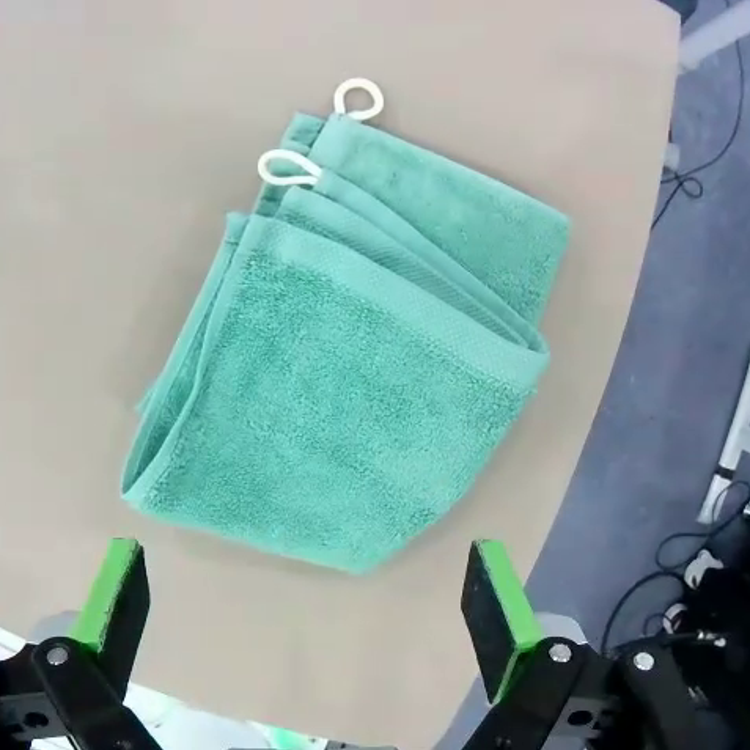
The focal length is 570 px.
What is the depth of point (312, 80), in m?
0.303
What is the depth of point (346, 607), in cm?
36.6
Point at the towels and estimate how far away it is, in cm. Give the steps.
Location: (348, 393)
Endpoints: (202, 286), (508, 429)
Apparent size = sqrt((508 - 202)^2 + (429 - 286)^2) = 338 px
Real size ≈ 18.8 cm
Distance = focal length * real size / apparent size = 570 * 18.8 / 338 = 31.7 cm
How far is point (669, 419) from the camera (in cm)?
120.8
